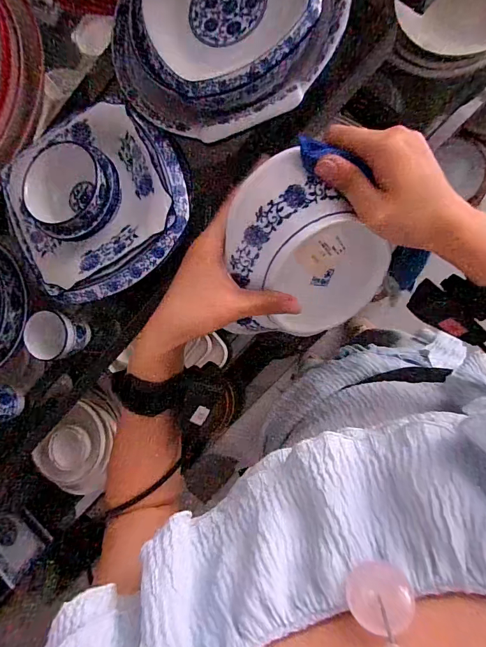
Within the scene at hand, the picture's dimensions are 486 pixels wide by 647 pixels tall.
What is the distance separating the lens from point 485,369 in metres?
0.388

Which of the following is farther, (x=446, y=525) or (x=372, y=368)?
(x=372, y=368)

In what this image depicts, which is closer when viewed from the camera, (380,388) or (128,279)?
(380,388)

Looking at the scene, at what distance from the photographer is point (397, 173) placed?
24.8cm

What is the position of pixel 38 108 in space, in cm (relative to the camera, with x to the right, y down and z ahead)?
(-30.8, -32.4, 56.4)

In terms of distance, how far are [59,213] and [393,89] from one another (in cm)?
70.6

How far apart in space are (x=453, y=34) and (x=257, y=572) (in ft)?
2.993

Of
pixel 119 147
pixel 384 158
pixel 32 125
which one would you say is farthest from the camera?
pixel 32 125

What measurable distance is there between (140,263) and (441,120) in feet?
2.359

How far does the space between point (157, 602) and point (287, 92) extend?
0.480 meters

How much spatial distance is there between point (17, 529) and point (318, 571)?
1.109 meters

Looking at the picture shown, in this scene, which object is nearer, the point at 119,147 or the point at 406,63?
the point at 119,147

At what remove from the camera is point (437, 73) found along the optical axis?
2.410 feet

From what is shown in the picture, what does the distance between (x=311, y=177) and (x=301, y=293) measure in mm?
92

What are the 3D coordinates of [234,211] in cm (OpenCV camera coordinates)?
(-0.6, -8.1, 27.0)

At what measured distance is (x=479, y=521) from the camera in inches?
6.84

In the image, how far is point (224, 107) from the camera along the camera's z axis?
434 millimetres

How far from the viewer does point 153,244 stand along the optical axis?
46.0 centimetres

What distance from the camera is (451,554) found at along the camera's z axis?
0.563 feet

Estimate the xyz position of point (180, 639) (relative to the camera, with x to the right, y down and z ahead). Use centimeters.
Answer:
(-3.0, 15.3, 18.2)

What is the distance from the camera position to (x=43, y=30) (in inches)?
21.24

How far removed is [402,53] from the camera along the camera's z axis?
72.5 cm

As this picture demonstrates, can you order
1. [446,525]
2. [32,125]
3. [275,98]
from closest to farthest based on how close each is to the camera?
[446,525], [275,98], [32,125]
